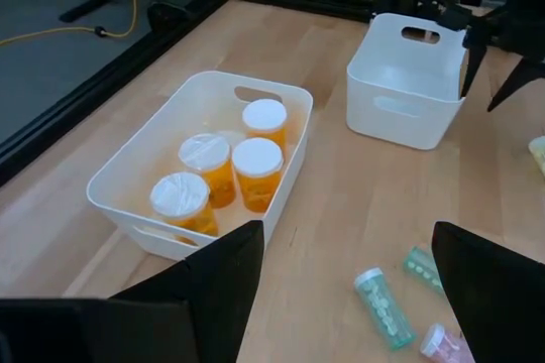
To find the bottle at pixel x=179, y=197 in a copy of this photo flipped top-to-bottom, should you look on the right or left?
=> left
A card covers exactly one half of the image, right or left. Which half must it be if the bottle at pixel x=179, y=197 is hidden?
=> left
